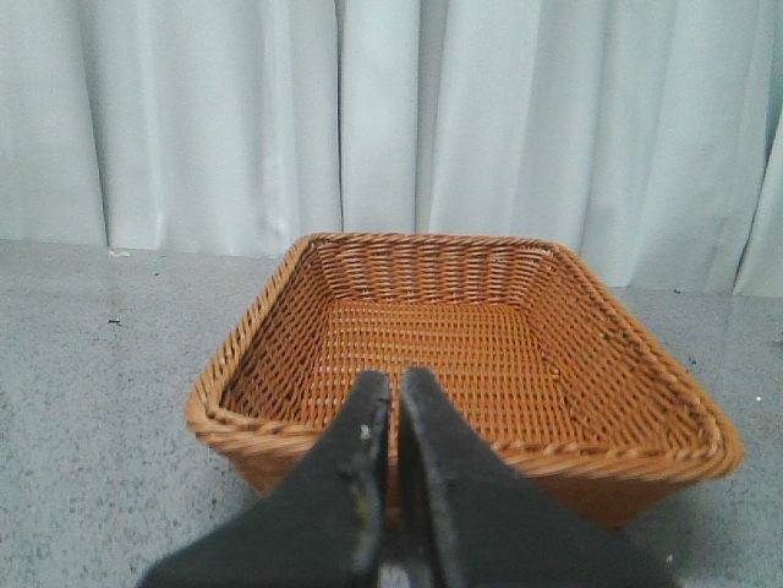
With the gripper as reference, the brown basket located at (553, 373) sits to the right.
Looking down the gripper's axis, the fingertips are behind the brown basket located at (553, 373) by 26.9 centimeters.
